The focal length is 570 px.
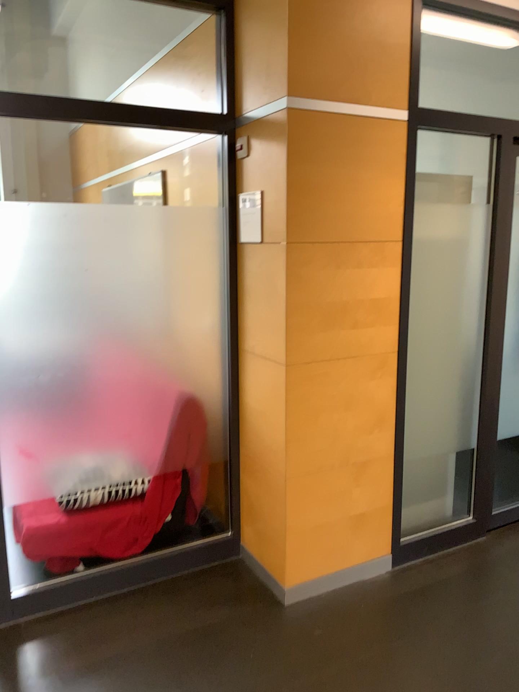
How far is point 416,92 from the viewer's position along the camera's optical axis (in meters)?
2.53

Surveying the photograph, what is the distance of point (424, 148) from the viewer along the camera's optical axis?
2.86 metres

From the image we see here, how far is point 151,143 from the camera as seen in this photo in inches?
146

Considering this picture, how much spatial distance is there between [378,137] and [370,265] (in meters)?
0.53

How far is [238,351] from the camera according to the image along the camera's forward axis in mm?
2773

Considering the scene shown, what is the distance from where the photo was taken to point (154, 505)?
2.78 meters

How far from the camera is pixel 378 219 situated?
2479 millimetres

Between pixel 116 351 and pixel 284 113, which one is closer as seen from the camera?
pixel 284 113

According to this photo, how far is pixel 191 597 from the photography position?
8.48 feet

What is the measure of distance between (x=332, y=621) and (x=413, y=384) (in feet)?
3.88

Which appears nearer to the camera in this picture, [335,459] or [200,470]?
[335,459]

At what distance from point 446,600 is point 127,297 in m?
1.95

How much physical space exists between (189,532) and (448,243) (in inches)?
76.3

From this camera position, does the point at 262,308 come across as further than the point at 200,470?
No

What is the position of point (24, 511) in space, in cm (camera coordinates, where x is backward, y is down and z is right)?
(-251, 75, -102)

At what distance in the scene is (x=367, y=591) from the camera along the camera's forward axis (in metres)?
2.61

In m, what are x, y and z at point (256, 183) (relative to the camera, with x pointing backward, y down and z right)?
(-2.41, -0.65, -0.01)

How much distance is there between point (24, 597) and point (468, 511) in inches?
87.8

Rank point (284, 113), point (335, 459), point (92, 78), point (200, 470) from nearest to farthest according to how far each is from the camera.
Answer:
point (284, 113) < point (335, 459) < point (200, 470) < point (92, 78)

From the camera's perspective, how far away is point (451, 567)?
2801mm

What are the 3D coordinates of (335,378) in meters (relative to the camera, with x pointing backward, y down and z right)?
(-2.49, 0.17, 0.33)

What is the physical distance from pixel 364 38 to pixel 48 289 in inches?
64.2

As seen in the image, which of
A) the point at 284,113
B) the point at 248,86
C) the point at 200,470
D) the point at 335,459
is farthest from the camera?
the point at 200,470
